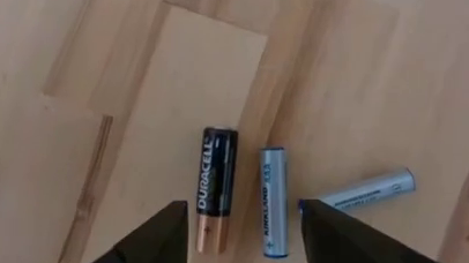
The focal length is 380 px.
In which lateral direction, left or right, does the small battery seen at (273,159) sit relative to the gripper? The answer is right.
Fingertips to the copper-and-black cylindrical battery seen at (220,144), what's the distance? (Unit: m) The copper-and-black cylindrical battery seen at (220,144) is 0.037 m away.
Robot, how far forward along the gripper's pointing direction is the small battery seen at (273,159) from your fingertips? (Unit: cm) Close to 3.5 cm.
